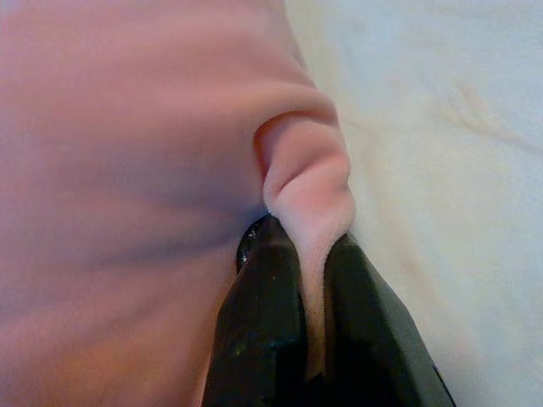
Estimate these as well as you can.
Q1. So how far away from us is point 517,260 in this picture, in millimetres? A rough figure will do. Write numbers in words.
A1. One hundred thirty-four millimetres.

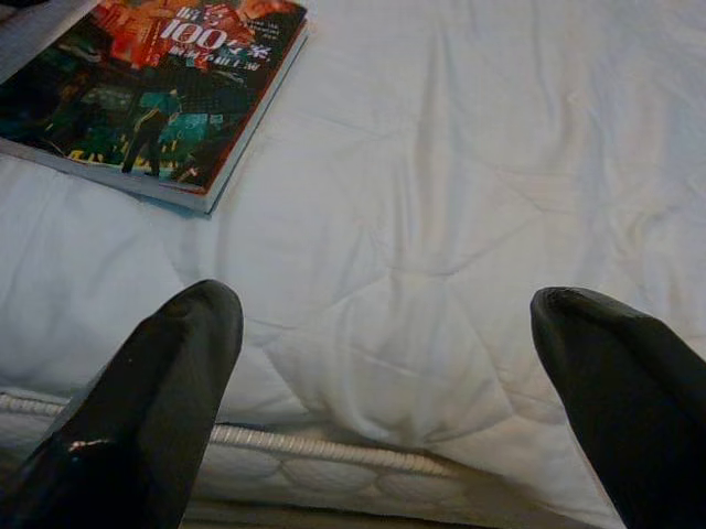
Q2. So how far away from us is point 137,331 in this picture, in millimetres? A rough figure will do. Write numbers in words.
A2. Seventy-four millimetres.

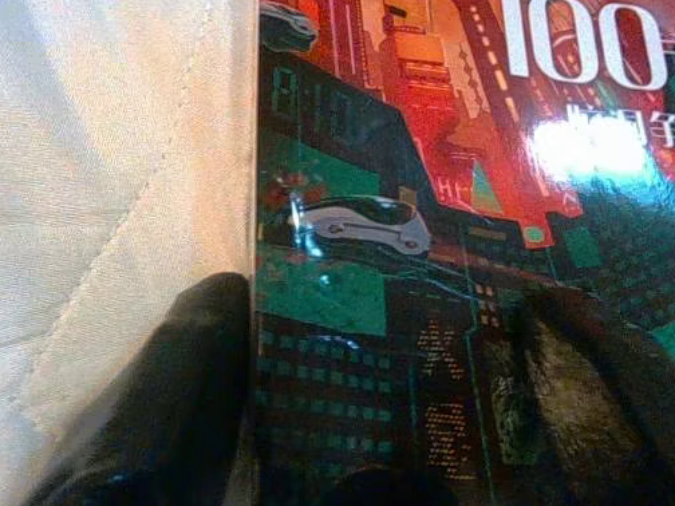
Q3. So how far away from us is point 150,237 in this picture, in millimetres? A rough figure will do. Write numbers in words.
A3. One hundred two millimetres.

